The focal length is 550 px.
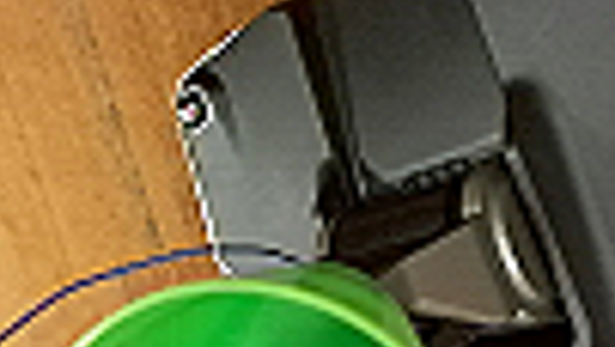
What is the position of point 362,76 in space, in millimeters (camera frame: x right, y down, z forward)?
(58, -102, 571)

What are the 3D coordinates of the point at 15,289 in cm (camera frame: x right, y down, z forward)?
(-90.2, 36.1, 178.6)

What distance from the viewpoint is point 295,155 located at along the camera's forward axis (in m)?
0.596

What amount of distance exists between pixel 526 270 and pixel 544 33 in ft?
0.603

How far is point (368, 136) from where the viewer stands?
569 millimetres

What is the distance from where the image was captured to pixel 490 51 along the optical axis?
0.441 m

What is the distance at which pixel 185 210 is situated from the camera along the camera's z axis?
3.894 feet

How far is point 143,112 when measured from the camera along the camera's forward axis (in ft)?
3.938

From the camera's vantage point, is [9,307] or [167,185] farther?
[9,307]

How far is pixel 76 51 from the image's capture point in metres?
1.300

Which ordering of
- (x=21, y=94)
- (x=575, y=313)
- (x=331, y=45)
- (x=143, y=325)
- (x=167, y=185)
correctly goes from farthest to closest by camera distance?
(x=21, y=94), (x=167, y=185), (x=331, y=45), (x=575, y=313), (x=143, y=325)

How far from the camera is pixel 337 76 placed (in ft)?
1.936

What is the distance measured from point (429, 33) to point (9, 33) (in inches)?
51.42

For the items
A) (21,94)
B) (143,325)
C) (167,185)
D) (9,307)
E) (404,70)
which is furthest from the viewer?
(9,307)

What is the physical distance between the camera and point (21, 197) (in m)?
1.627

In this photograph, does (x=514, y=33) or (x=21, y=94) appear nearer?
(x=514, y=33)

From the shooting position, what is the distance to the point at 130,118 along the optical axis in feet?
4.047

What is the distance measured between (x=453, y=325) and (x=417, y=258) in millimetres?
66

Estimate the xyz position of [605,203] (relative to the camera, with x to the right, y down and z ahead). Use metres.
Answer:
(0.221, 0.023, 0.392)

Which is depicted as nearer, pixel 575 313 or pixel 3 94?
pixel 575 313

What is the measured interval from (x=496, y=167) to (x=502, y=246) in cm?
6.4

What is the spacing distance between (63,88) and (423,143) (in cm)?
109.8

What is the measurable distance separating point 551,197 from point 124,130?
104.3cm
